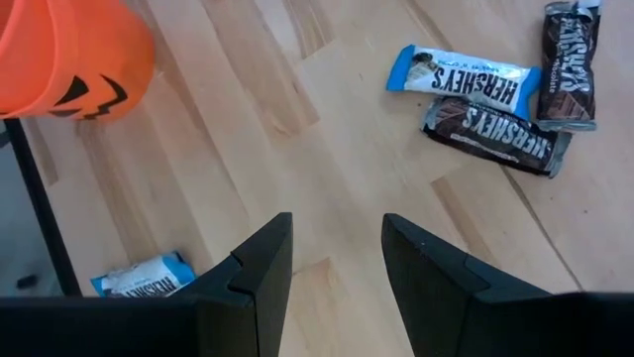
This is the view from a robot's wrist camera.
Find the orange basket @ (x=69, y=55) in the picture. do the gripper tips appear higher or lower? lower
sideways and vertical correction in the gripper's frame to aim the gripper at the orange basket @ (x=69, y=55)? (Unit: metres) left: 0.171m and up: 0.057m
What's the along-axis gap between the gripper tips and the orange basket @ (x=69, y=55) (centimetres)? 12.7cm
